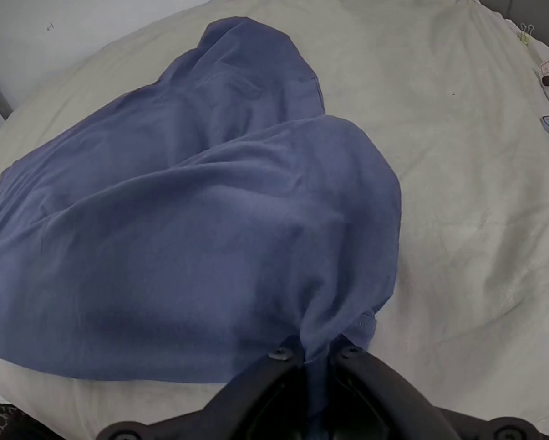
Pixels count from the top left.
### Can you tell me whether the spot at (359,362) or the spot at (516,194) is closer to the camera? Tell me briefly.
The spot at (359,362) is closer to the camera.

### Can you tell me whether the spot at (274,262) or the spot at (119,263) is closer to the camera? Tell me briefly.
The spot at (274,262) is closer to the camera.

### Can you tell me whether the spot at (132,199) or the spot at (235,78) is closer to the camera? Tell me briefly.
The spot at (132,199) is closer to the camera.

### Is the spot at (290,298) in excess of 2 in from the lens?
Yes

